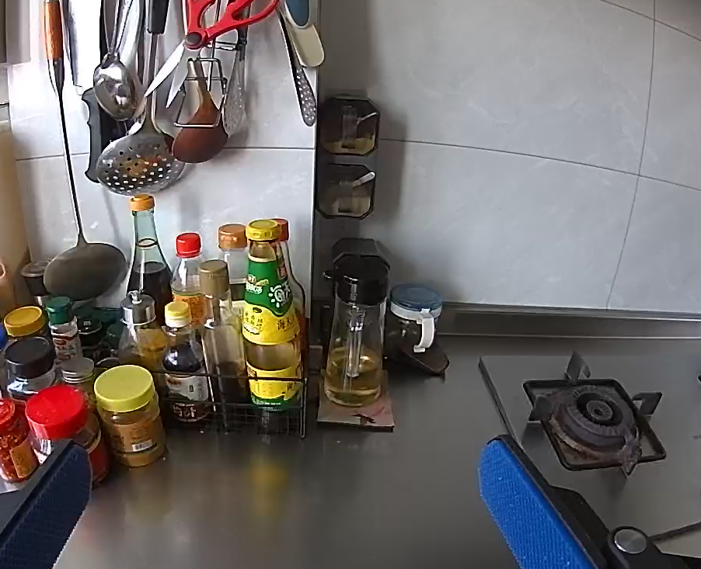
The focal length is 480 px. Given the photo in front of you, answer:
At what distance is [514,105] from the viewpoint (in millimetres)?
704

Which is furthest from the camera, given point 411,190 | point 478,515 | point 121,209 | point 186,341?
point 411,190

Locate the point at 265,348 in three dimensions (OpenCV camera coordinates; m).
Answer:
(-0.096, 0.073, 0.532)

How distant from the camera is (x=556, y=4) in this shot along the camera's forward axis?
2.068 feet

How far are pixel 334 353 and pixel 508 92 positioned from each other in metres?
0.489

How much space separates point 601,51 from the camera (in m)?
0.664

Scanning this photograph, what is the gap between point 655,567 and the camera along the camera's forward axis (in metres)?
0.060

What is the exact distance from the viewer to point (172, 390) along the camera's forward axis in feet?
1.790

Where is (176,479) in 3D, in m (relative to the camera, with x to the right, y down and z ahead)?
(-0.198, 0.226, 0.494)

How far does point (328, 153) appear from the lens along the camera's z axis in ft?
2.093

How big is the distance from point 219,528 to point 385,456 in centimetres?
22.1

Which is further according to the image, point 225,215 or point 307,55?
point 225,215

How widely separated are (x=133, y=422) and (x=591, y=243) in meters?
0.806

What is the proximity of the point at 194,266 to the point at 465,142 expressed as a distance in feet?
1.515

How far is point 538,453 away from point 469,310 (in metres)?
0.320

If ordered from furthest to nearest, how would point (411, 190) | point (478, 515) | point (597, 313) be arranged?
point (597, 313) > point (411, 190) > point (478, 515)

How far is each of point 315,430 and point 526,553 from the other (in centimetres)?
53.9

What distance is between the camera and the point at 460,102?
700 mm

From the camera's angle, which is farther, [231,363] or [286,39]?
[231,363]

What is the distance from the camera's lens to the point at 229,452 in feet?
1.801

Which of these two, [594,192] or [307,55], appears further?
[594,192]

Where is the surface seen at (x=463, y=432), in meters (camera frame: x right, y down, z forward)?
(0.157, 0.197, 0.615)

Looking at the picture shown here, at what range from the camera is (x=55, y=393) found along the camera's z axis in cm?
43.9
